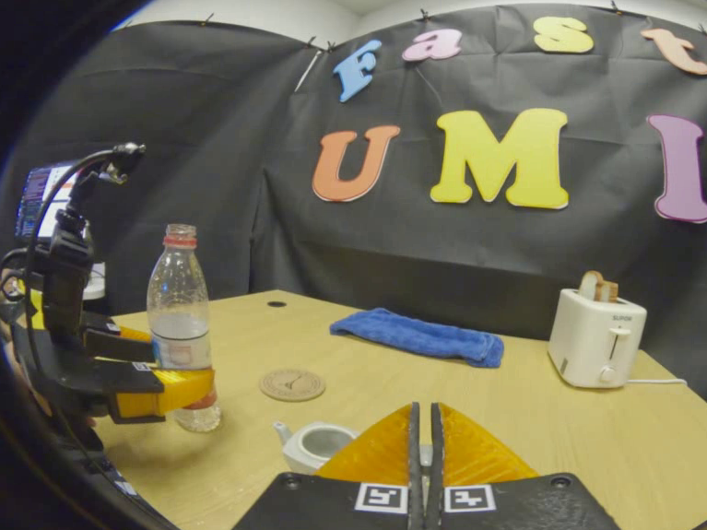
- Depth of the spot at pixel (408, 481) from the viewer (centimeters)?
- approximately 6.9 cm
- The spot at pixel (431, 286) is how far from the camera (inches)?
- approximately 27.6 in
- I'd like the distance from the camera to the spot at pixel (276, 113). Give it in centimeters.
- approximately 109.0 cm
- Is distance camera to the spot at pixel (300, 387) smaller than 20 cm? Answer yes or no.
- no
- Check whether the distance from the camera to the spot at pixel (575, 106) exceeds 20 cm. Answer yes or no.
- yes
